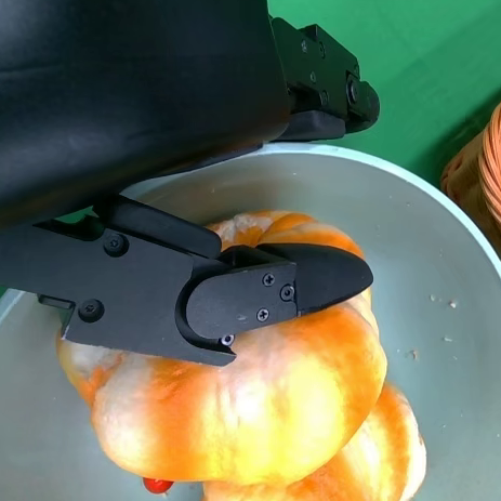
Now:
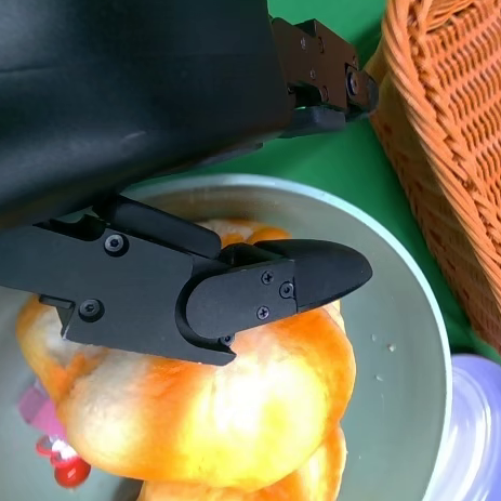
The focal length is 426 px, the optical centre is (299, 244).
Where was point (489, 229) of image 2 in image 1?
out of view
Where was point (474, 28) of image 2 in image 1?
out of view
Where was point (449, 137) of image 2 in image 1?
out of view
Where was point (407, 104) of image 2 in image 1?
out of view
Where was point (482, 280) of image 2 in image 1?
out of view
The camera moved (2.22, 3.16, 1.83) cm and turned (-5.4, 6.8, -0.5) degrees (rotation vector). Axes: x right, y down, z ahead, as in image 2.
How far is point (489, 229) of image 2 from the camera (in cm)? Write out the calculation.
Match in image 1: out of view, so can't triangulate
Depth ≈ 19.1 cm
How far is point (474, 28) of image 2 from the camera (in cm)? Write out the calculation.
Match in image 1: out of view, so can't triangulate
Depth ≈ 26.3 cm
